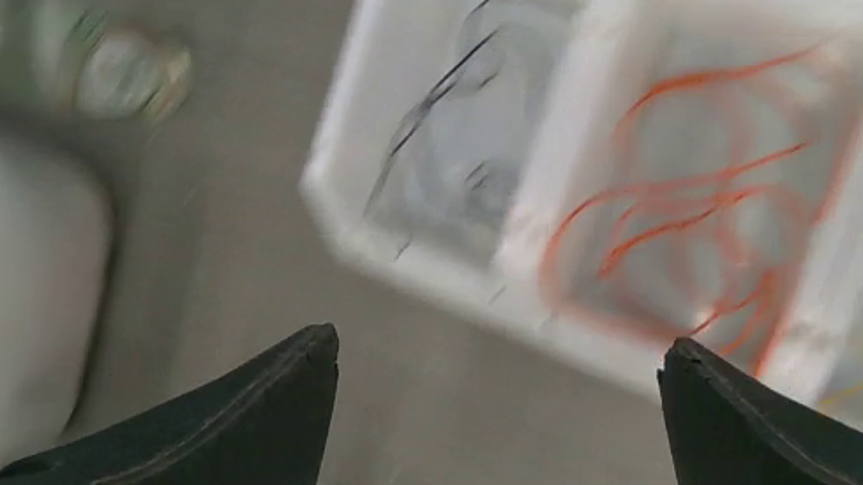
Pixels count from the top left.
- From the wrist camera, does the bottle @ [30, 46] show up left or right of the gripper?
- left
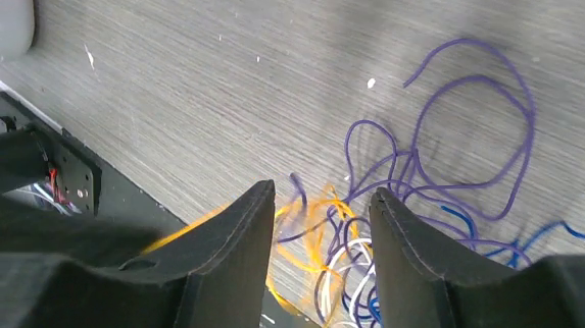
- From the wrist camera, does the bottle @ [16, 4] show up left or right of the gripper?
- left
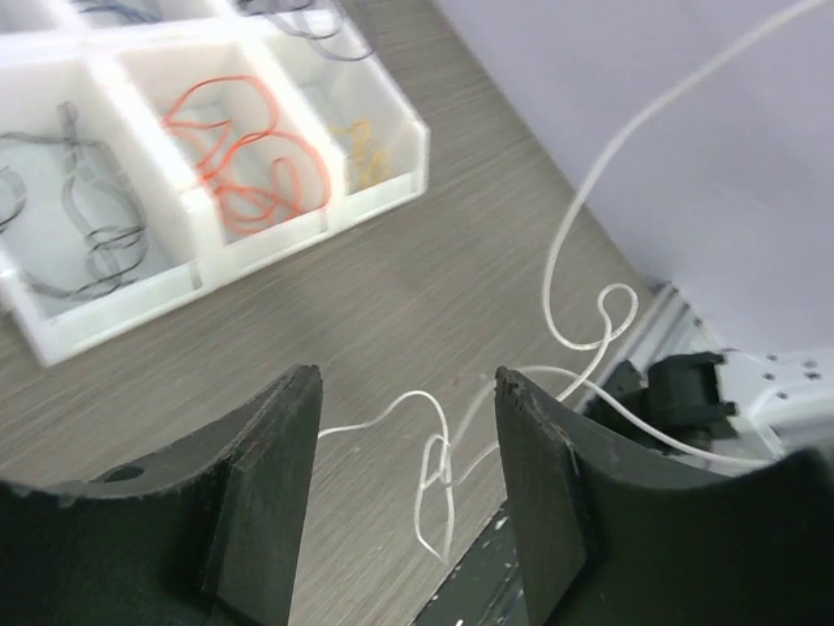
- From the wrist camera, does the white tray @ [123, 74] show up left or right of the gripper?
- left
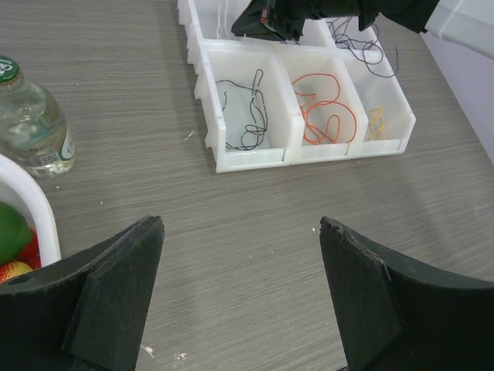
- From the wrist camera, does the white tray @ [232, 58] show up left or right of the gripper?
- left
